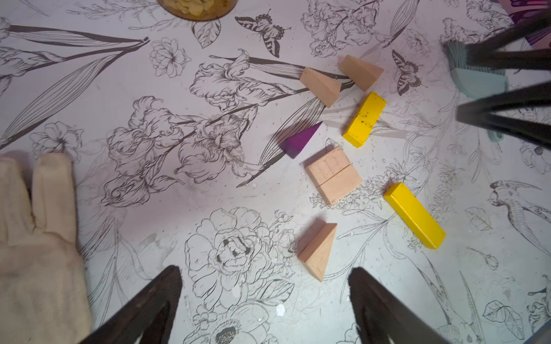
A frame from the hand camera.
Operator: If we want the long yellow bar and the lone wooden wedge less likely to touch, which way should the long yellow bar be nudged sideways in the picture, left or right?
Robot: right
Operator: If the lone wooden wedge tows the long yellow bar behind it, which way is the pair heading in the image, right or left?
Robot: left
